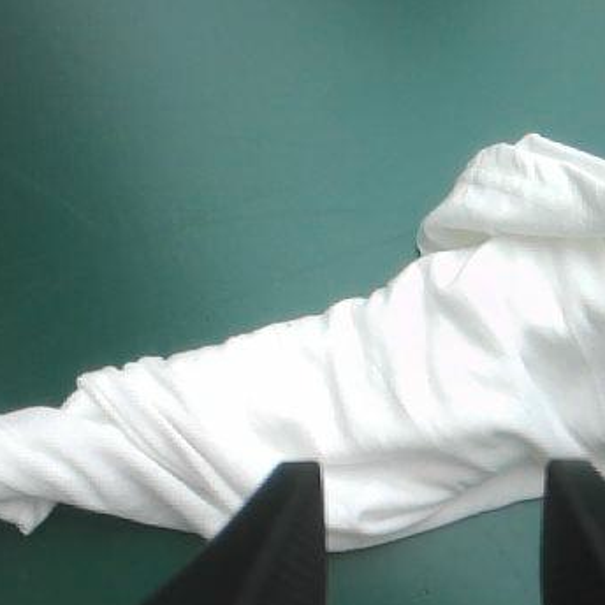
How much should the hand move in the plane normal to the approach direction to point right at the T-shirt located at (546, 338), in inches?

1.7 in right, 2.3 in down.

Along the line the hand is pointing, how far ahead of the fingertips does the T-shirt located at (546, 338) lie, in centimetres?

19.7 cm.

